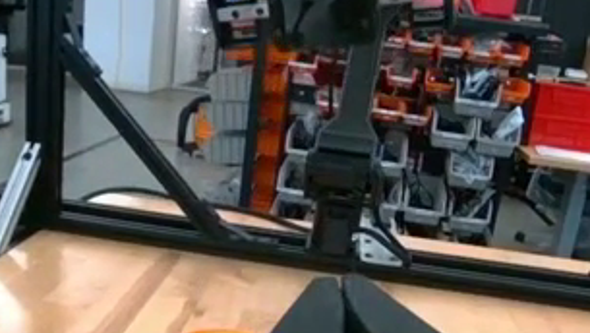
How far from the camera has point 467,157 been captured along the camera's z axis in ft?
7.364

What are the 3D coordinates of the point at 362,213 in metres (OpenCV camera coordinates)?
(0.087, 0.062, 0.809)

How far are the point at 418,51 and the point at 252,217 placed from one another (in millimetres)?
1553

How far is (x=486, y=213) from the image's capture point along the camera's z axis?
2323mm

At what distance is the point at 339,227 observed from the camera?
73.5cm

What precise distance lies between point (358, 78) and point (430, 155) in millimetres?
1660

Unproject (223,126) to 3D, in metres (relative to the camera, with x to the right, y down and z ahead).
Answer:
(-0.330, -0.180, 2.867)

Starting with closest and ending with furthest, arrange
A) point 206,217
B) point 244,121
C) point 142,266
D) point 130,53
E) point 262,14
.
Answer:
point 262,14 → point 142,266 → point 206,217 → point 244,121 → point 130,53

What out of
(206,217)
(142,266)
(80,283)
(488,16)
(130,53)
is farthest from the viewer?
(130,53)

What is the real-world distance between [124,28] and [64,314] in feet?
15.663

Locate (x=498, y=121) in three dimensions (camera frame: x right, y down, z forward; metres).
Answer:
(0.721, -0.160, 2.248)

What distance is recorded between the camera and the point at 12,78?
165.36 inches

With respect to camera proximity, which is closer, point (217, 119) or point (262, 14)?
point (262, 14)

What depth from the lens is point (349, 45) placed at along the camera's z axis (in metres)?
0.450

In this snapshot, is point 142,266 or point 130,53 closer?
point 142,266

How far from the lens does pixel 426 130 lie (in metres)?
2.270

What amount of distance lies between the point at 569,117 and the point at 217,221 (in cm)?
199.6

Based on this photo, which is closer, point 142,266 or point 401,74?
point 142,266

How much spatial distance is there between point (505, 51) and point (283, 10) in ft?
6.382

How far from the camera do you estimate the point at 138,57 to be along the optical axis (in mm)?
5039

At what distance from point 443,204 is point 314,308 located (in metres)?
2.292

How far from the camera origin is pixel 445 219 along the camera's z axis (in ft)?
7.549

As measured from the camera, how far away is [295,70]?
2540 millimetres
